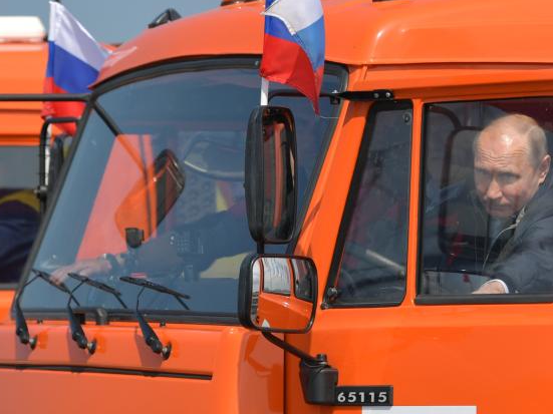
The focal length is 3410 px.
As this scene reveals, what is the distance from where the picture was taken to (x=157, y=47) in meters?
11.0

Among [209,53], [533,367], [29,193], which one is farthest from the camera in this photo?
[29,193]

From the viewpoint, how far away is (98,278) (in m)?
10.5

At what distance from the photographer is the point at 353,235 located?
31.1ft

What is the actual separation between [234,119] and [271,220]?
1.35 meters

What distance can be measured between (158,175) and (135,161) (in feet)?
0.99

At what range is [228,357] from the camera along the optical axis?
912cm

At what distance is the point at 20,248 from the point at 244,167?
673cm

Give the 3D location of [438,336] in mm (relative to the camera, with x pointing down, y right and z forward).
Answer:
(345, 431, 9100)

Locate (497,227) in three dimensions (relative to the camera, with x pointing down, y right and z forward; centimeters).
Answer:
(6, 61, 936)

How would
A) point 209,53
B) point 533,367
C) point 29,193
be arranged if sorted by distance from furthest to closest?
point 29,193 > point 209,53 > point 533,367

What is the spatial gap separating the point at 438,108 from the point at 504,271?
0.49m

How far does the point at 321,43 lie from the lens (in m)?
9.40

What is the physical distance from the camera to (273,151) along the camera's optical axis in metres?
8.92

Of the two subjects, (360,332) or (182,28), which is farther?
(182,28)

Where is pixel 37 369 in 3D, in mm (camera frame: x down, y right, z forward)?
(492, -723, 10320)

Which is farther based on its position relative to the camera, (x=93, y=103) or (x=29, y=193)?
(x=29, y=193)

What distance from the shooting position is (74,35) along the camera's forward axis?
15.8m

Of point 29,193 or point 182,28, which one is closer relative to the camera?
point 182,28

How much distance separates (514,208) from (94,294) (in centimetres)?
164

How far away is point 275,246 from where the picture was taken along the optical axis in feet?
31.4

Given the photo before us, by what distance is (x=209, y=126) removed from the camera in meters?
10.4

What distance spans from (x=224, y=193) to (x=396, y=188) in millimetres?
890
